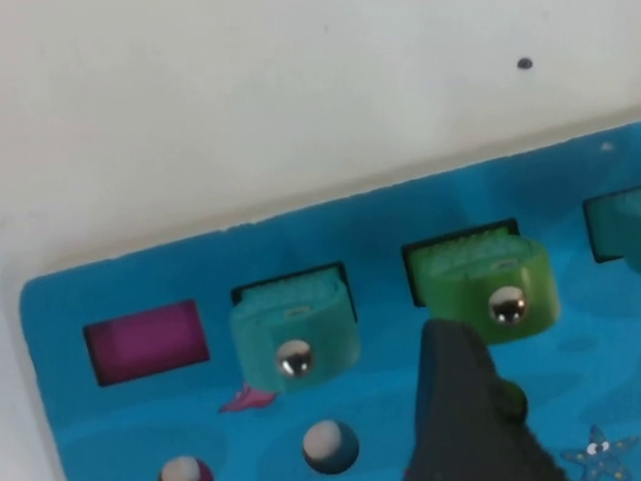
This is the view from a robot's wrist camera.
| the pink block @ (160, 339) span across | 1.4 cm |
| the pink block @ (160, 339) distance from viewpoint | 16.6 cm |
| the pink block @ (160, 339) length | 2.6 cm |
